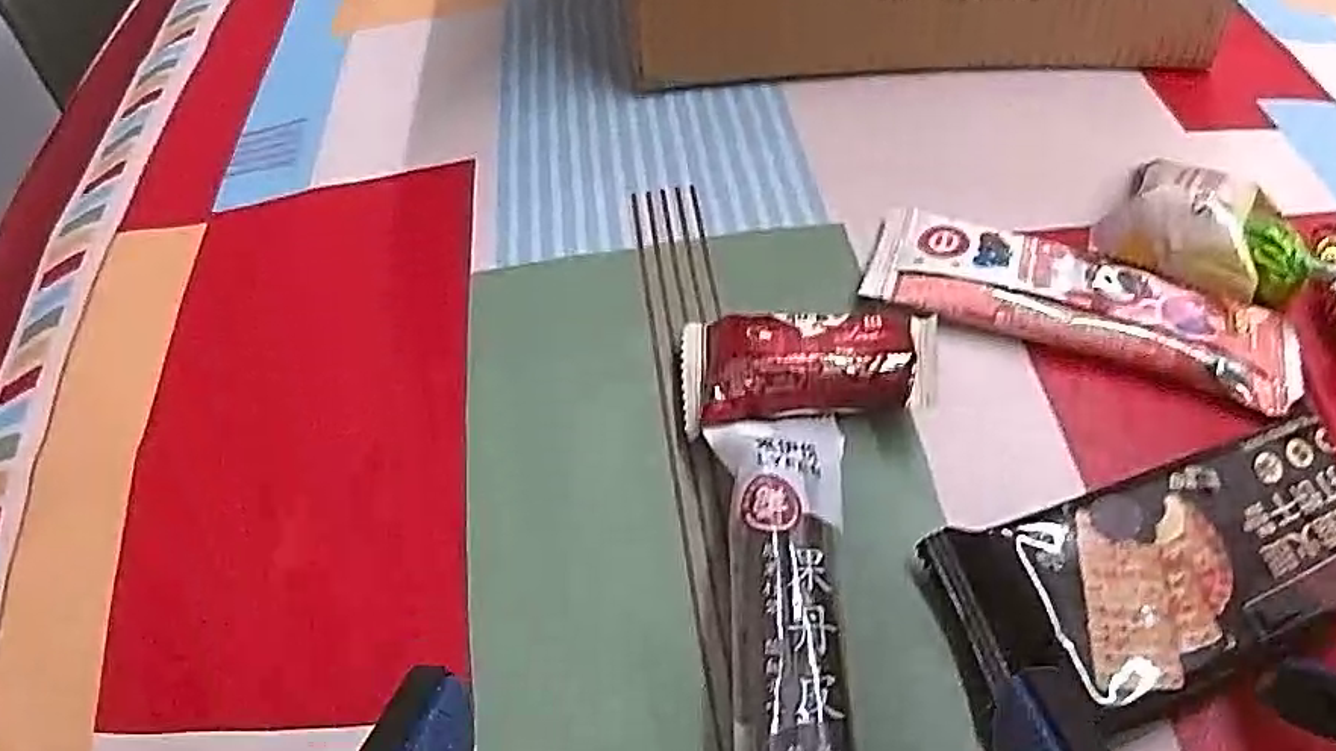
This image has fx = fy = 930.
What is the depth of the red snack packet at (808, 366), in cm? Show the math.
True size ≈ 2.4 cm
Edge pixels: (802, 315), (815, 414)
Size in pixels = √((815 − 802)² + (414 − 315)²) = 100 px
Distance from the camera = focal length × true size ÷ size in pixels = 930 × 2.4 ÷ 100 = 22.3 cm
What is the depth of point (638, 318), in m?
0.25
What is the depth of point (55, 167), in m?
0.31
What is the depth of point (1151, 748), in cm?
17.6
